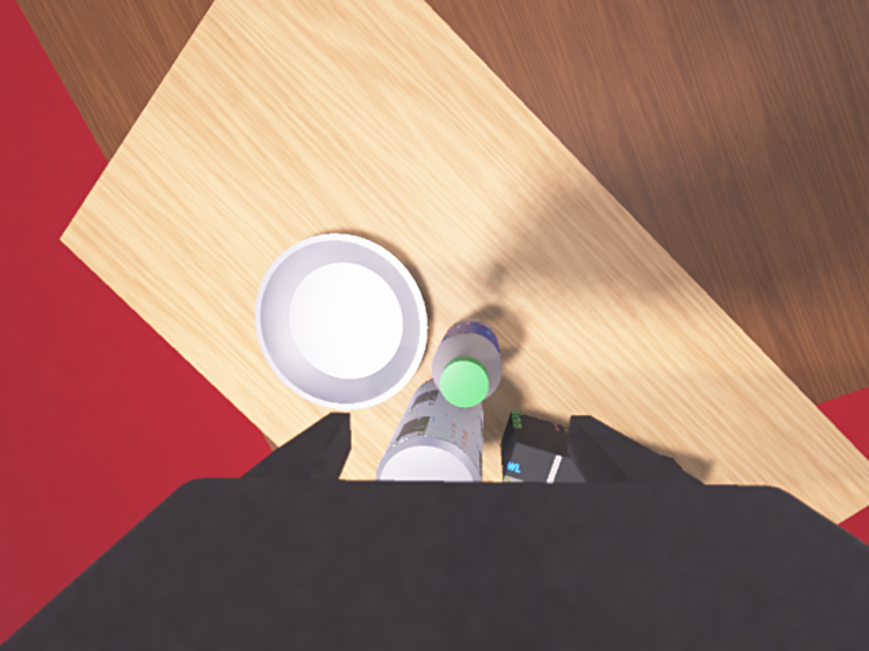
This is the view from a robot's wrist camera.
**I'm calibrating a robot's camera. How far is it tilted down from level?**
~77 degrees

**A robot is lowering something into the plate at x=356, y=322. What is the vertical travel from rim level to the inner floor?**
~1.5cm

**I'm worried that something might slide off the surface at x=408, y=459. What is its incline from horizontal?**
~0 degrees

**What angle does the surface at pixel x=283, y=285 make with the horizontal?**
~35 degrees

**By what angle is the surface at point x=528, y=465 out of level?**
~0 degrees

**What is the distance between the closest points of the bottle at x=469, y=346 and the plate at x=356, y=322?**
~1.2cm

